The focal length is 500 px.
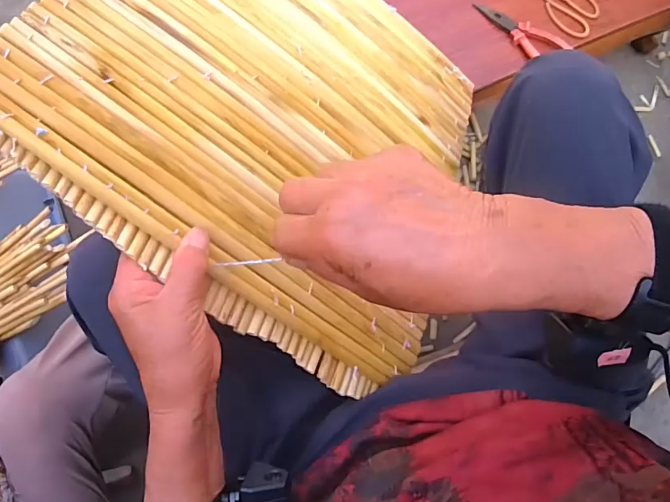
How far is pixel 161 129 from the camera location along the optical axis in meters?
0.305

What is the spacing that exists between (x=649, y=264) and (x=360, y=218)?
0.148 m

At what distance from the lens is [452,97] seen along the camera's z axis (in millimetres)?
550

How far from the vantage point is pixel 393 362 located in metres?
0.416

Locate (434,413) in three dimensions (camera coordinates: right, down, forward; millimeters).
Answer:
(77, 120, 352)

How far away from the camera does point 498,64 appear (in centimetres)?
58.8

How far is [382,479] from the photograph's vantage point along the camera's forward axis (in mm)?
297

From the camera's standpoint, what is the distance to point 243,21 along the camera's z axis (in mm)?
383

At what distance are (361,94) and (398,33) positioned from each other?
4.77 inches

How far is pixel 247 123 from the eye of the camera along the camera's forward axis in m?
0.356

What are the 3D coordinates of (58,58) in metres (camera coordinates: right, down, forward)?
(-0.172, -0.125, 0.263)

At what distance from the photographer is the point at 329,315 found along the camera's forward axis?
37.4cm

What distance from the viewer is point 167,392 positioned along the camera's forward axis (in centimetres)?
27.3

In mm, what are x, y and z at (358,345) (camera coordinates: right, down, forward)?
(20, 75, 391)

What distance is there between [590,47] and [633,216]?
0.508m

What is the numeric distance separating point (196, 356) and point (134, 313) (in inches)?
1.75
